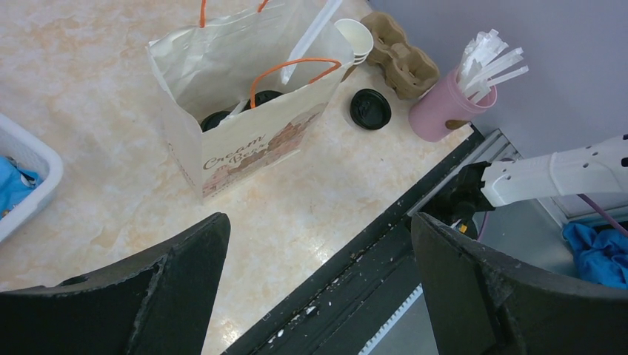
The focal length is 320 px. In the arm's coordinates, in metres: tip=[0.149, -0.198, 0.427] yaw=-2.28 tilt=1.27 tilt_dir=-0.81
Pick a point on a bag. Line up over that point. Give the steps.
Bag: pixel (216, 61)
Where the gripper would land: (240, 282)
Error right in the image ≈ -0.072 m
Error up in the image ≈ 0.261 m
Image right, in the arm's axes = (cos(yaw), sin(yaw)) = (cos(-2.28), sin(-2.28)) = (-0.651, -0.759)
Image up, in the arm's axes = (-sin(yaw), cos(yaw)) = (0.759, -0.651)
Move = error right · image right + error up · image up = -0.072 · (-0.651, -0.759) + 0.261 · (0.759, -0.651) = (0.245, -0.115) m
Goal = tip + move = (0.149, -0.198) + (0.245, -0.115) = (0.394, -0.313) m
Length of the move = √(0.245² + (-0.115)²) = 0.271 m
Lined up before the move (within 0.02 m)? 0.271 ≥ 0.02, so no
